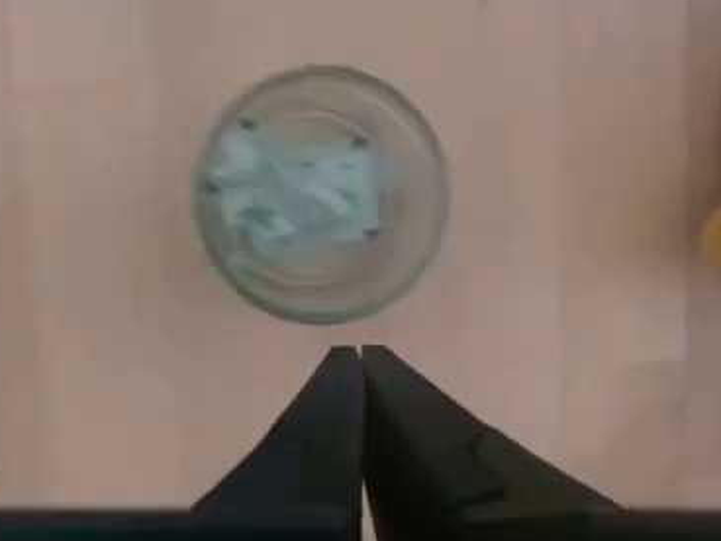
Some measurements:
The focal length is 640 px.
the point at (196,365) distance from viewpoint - 212 millimetres
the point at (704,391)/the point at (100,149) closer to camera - the point at (100,149)
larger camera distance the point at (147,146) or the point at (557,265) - the point at (557,265)
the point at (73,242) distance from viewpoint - 199 millimetres
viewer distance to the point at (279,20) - 206 millimetres
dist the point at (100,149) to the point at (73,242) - 31 millimetres
